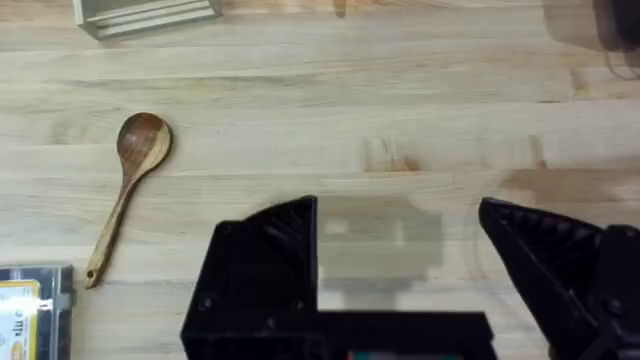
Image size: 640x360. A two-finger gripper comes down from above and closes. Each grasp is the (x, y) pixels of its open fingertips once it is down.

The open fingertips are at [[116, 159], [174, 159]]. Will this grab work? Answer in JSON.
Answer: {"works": true}

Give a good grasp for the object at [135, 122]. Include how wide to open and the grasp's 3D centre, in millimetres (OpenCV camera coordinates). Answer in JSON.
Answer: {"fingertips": [[112, 197], [137, 202]], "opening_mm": 36, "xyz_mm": [-258, 22, 489]}

